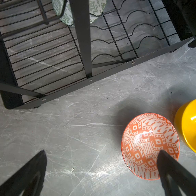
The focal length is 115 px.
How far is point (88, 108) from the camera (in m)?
0.28
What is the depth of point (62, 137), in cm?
26.3
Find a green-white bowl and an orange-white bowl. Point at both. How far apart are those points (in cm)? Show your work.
Green-white bowl: pixel (97, 2), depth ≈ 26.7 cm
Orange-white bowl: pixel (146, 138), depth ≈ 26.7 cm
Difference across the image ≈ 31.9 cm
Depth difference = 26.7 − 26.7 = 0.0 cm
Distance = √(difference across the image² + depth difference²) = √(31.9² + 0.0²) = 31.9 cm
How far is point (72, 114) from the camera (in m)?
0.27
